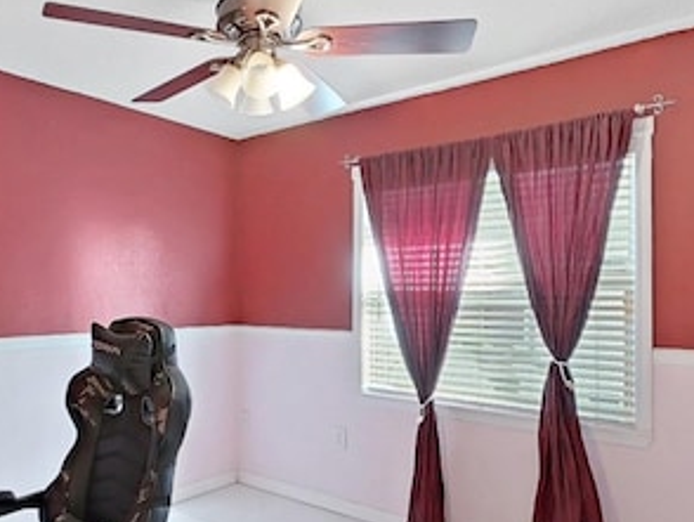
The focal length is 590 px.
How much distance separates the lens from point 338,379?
11.6 ft

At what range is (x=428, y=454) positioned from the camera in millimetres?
3085

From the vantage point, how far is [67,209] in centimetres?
299

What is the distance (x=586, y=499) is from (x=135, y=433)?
196cm

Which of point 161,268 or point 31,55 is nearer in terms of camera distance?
point 31,55

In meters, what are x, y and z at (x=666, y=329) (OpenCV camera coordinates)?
(1.27, 0.30, 2.71)

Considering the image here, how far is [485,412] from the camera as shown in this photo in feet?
10.0

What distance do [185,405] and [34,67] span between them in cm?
202

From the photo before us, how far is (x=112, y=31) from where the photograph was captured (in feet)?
7.86

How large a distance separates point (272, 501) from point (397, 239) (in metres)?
1.80

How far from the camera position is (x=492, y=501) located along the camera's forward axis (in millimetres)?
2999

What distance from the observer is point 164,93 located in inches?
92.3

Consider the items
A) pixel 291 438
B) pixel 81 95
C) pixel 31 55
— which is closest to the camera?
pixel 31 55

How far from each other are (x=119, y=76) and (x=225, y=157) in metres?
1.16

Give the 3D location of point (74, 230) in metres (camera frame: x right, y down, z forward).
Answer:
(-1.51, -0.16, 3.02)

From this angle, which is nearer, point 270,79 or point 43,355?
point 270,79

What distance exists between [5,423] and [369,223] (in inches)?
86.4

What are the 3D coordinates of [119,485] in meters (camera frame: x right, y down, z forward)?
(-0.72, 0.70, 1.71)

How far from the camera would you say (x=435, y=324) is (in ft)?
10.3

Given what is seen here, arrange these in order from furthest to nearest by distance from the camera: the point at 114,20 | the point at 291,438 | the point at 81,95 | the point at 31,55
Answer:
the point at 291,438, the point at 81,95, the point at 31,55, the point at 114,20

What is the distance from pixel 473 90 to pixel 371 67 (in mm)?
544

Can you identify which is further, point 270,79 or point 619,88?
point 619,88

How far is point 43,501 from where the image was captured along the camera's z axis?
1.76m
